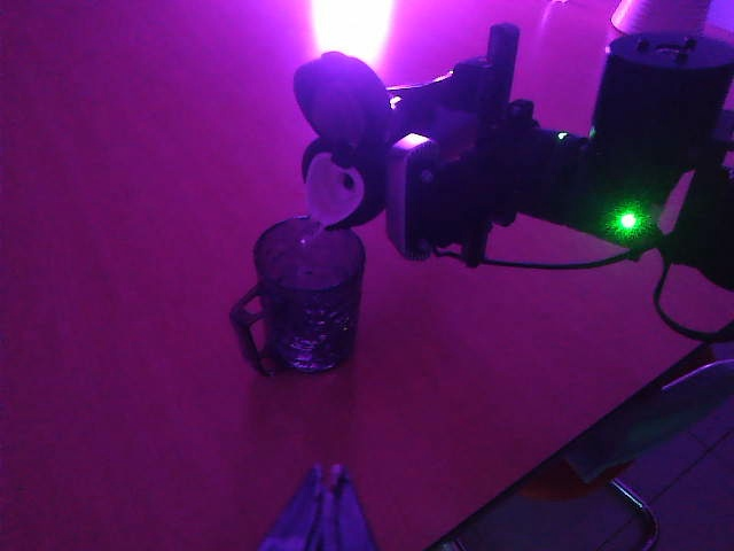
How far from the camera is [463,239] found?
34.5 centimetres

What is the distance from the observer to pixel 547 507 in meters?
1.165

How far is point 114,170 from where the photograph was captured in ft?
1.922

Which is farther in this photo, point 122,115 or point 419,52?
point 419,52

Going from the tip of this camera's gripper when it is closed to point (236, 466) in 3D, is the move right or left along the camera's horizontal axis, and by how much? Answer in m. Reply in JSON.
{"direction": "left", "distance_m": 0.086}

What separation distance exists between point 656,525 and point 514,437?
0.971 meters

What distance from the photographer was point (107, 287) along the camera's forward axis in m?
0.462

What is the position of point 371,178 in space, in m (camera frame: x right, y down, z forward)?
(-0.004, -0.062, 0.327)

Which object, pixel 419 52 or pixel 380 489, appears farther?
pixel 419 52

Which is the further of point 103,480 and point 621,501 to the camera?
point 621,501

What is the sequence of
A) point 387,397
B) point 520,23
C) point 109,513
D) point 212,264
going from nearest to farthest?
point 109,513 < point 387,397 < point 212,264 < point 520,23

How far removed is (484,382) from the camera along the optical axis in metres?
0.417

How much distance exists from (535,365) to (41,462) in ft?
1.206

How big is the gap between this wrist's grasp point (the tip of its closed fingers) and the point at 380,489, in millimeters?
276

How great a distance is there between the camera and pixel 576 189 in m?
0.298

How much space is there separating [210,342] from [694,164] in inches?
14.05

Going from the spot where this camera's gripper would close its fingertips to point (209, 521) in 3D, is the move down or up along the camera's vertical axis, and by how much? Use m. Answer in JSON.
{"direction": "down", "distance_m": 0.116}

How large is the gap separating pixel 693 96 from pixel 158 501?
37.8 centimetres

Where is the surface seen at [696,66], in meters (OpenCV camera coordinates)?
(0.146, -0.096, 0.238)

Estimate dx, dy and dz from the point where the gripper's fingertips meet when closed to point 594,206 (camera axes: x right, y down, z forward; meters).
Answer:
(0.132, -0.078, 0.199)

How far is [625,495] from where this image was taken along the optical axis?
1.170 meters

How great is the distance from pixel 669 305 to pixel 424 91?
12.63 inches

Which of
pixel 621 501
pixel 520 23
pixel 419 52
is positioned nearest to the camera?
pixel 419 52

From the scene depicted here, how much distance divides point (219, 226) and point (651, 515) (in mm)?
1111

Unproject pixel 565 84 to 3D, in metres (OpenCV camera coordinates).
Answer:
(0.299, -0.304, 0.827)

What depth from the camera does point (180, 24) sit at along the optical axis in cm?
88.7

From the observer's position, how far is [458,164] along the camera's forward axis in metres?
0.320
